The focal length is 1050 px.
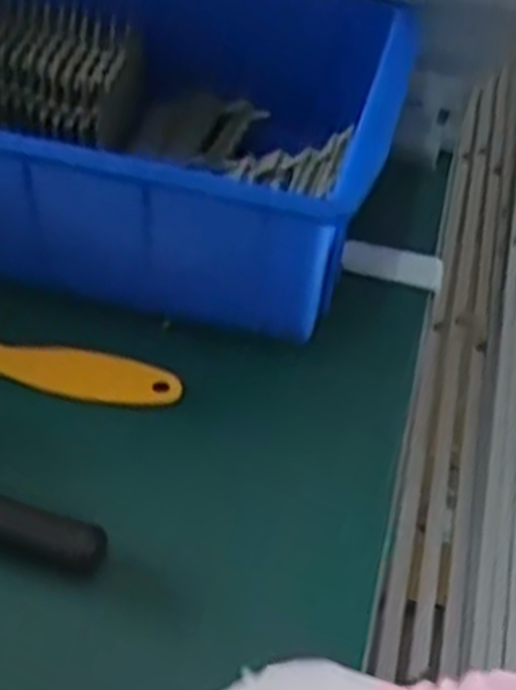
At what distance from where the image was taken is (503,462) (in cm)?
75.5

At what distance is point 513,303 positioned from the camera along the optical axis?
0.85m

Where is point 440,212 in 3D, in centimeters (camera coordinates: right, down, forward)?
(11.2, -7.8, 66.1)

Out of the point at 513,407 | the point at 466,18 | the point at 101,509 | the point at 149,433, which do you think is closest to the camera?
the point at 101,509

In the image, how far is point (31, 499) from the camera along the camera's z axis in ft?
1.39

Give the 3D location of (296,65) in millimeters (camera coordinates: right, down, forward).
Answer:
(23, -161, 659)

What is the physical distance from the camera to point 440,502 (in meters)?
0.70

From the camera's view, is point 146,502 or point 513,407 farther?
point 513,407

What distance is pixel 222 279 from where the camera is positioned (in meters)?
0.49

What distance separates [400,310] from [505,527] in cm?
22.4

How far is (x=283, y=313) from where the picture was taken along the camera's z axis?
0.50 metres

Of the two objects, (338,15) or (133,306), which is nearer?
(133,306)

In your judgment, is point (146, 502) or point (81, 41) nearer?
point (146, 502)

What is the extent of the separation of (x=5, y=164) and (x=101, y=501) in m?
0.16

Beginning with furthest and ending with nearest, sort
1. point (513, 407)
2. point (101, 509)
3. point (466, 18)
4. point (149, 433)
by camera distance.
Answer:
point (513, 407) → point (466, 18) → point (149, 433) → point (101, 509)

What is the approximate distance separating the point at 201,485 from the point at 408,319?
161mm

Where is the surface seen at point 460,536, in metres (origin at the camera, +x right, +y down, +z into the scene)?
(0.135, 0.128, 0.688)

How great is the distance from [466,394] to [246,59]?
285 millimetres

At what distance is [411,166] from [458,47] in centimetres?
6.7

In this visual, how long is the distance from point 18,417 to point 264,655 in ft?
0.50

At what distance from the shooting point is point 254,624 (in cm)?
43.8

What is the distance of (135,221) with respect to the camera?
0.48 metres

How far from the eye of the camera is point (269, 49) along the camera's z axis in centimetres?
65.6
